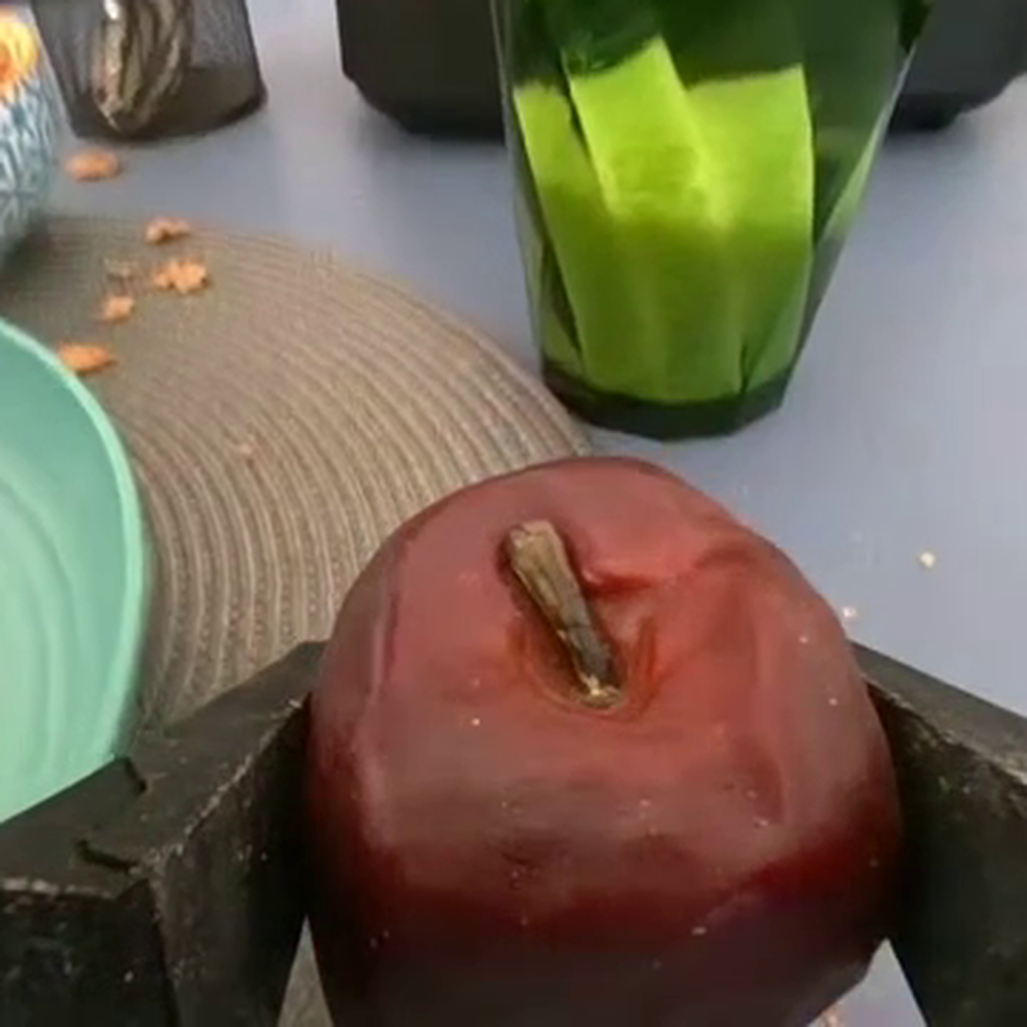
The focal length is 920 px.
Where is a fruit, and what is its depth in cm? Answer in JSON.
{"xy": [603, 788], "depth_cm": 7.2}
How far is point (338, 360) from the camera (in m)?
0.24
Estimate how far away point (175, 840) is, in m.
0.06
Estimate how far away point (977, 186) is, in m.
0.30
